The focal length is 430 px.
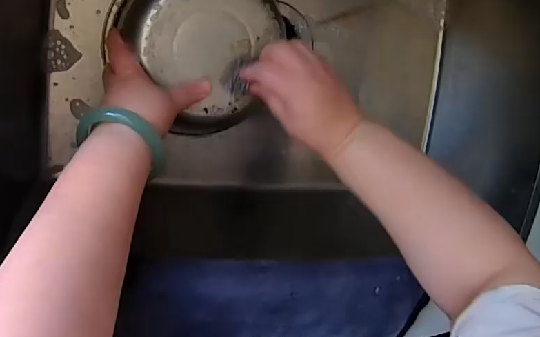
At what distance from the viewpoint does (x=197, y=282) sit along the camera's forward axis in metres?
0.310

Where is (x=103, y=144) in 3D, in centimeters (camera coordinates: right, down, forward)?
(-11.6, -1.6, 28.3)

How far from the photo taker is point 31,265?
200 mm

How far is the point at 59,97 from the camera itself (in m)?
0.430

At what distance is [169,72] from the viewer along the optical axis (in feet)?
1.234

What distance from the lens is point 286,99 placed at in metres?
0.359

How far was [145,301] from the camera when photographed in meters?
0.296

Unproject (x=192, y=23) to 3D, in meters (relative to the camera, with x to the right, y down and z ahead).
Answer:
(-0.069, -0.133, 0.369)

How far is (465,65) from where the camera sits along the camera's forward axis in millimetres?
537

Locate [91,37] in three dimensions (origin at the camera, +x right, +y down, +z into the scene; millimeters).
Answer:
(-195, -144, 422)

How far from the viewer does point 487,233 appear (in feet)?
0.922

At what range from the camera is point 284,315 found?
342mm
